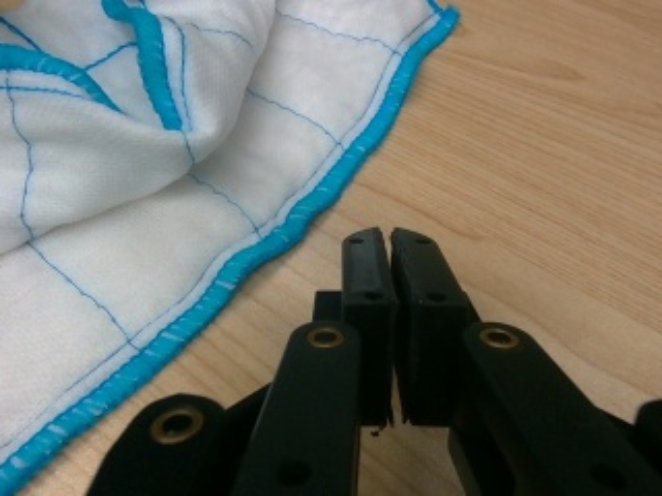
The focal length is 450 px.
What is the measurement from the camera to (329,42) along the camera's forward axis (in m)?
0.18

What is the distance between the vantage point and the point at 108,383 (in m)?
0.11

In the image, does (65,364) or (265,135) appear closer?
(65,364)

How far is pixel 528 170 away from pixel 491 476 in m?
0.11

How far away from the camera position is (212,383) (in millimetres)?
114

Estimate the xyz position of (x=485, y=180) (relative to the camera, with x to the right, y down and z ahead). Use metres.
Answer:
(0.051, -0.022, 0.148)

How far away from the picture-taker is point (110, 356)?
115 mm

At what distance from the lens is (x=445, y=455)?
0.347 ft

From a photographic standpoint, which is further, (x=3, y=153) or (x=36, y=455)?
(x=3, y=153)

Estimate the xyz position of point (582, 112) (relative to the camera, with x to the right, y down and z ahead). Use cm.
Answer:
(9.4, -5.1, 16.6)

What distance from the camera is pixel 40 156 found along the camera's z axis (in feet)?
0.41

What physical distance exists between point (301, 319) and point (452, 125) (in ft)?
0.30

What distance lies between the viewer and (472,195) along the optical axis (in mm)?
145

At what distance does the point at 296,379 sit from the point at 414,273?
32 mm

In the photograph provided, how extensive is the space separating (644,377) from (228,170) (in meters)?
0.14

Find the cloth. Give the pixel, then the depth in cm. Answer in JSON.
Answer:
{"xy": [58, 187], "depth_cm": 12.8}

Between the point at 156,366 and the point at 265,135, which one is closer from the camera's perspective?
the point at 156,366

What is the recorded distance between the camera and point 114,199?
5.28 inches
